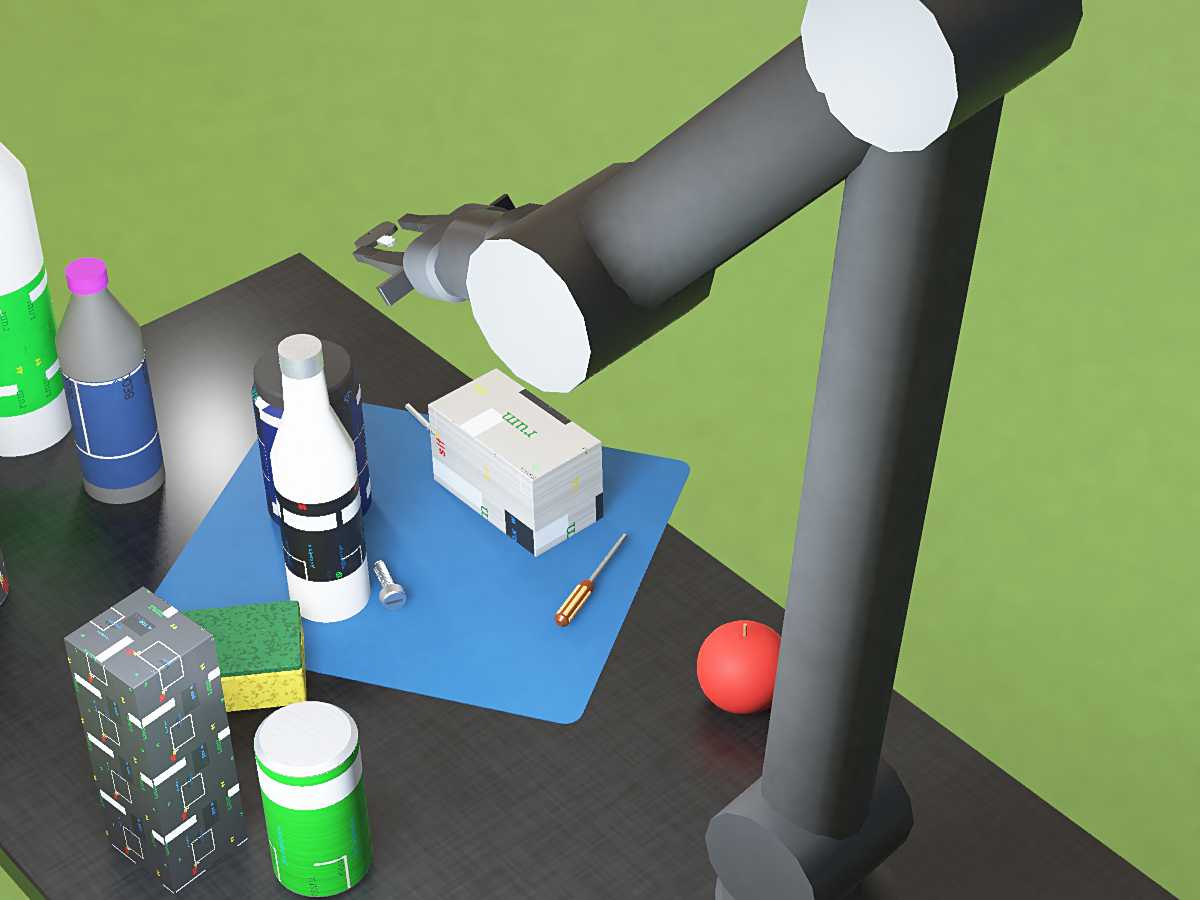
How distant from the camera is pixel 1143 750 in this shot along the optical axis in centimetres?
258.4

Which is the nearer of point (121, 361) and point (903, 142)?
point (903, 142)

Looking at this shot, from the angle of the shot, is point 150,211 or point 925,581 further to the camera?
point 150,211

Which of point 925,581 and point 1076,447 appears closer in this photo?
point 925,581

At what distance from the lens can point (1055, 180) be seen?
343.0 cm

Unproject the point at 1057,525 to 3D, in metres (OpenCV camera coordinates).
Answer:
(0.532, 0.088, 2.865)

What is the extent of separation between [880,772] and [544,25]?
8.044ft

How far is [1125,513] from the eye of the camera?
113.33 inches

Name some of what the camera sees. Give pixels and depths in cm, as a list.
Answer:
- can [314,798]: 154.9 cm
- key [378,236]: 154.0 cm

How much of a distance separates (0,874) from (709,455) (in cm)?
98.2

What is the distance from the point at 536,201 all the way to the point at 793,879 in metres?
2.042

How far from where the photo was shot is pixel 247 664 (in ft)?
5.661

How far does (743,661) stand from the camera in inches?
66.75

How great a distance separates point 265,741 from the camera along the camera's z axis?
5.101 ft

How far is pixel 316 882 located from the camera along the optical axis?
159.9 centimetres

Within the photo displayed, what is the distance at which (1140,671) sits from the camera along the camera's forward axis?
8.777 feet

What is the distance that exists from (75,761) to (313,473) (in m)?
0.259

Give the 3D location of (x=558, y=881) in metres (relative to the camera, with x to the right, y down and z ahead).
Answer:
(-0.027, 0.284, 1.619)
